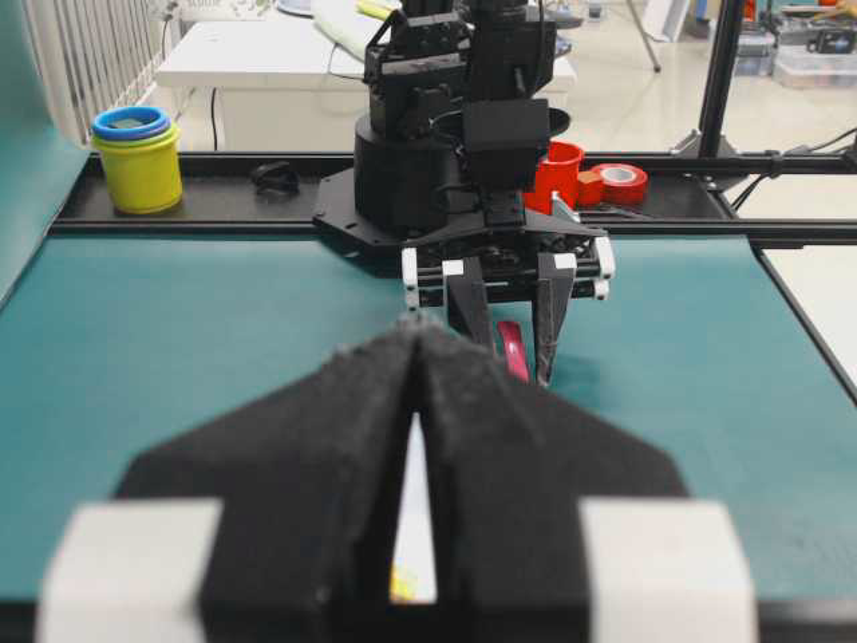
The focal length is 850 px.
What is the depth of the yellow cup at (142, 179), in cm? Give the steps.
True size ≈ 7.1 cm
Endpoints: (136, 141), (148, 213)
Apparent size = √((148 − 136)² + (213 − 141)²) = 73 px
Depth = focal length × true size / apparent size = 850 × 7.1 / 73 = 82.7 cm
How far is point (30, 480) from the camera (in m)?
0.519
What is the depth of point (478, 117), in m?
0.501
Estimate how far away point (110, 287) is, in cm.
70.8
